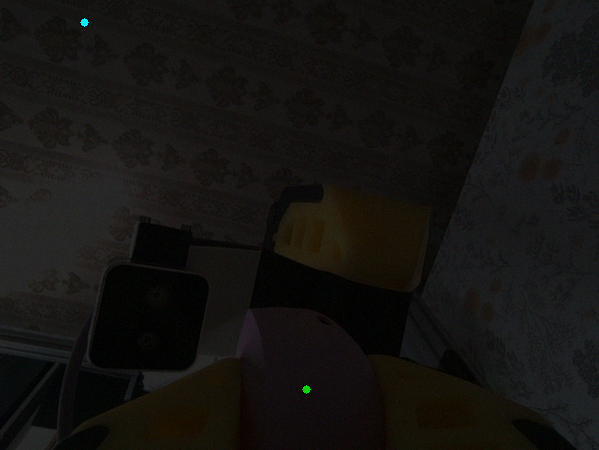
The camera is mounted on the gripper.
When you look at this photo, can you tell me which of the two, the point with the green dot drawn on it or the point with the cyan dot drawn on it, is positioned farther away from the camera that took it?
the point with the cyan dot drawn on it
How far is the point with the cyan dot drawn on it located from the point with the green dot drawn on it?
73.8 cm
